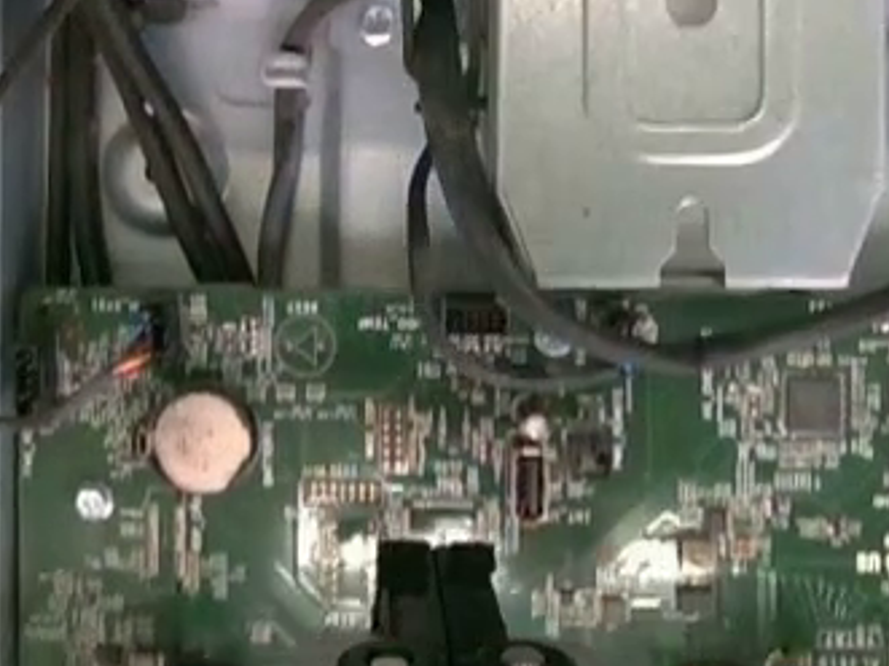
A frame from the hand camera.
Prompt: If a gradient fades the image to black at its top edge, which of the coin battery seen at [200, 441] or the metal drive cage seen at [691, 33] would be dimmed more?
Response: the metal drive cage

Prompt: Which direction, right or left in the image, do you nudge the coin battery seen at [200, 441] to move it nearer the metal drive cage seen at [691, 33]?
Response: right

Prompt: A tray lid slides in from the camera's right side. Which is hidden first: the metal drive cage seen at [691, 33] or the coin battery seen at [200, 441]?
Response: the metal drive cage

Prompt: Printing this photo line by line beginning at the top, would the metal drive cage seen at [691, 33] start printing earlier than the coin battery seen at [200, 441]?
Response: yes

